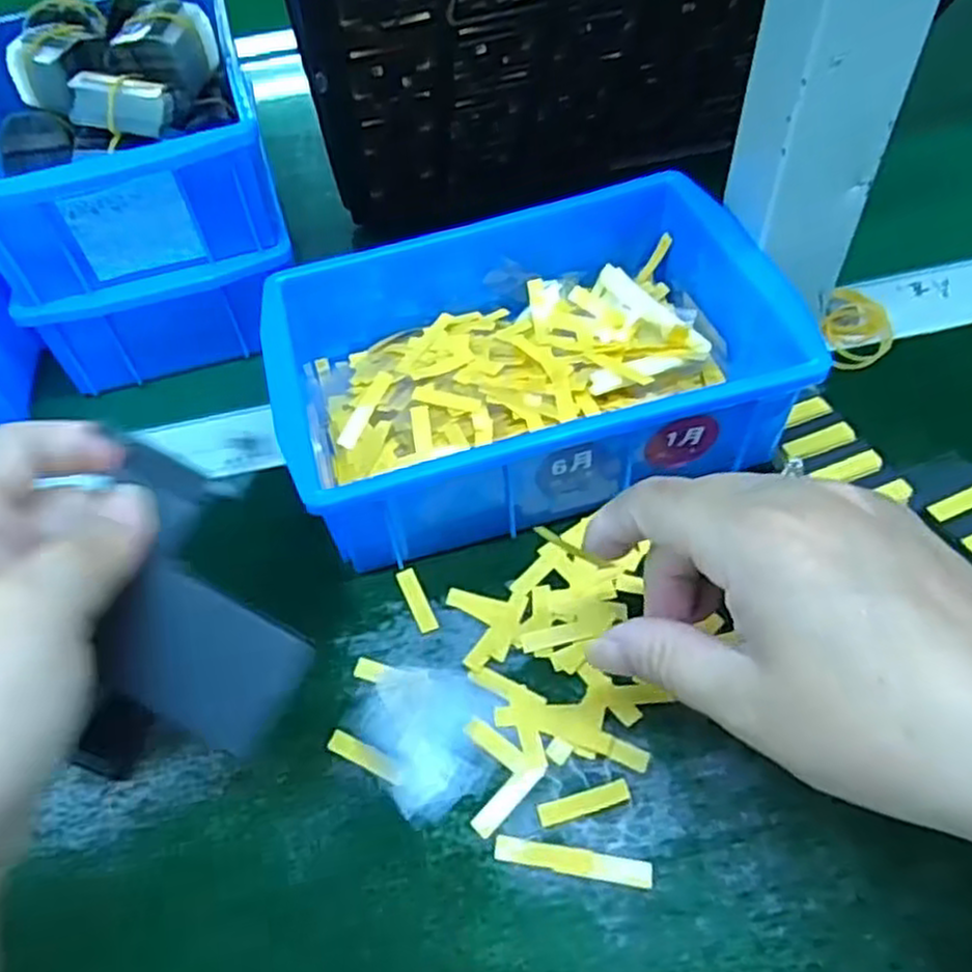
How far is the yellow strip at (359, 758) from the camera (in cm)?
27.1
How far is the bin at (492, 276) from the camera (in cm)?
34.1
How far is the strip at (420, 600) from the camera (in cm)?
30.9
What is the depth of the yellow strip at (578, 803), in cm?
25.3
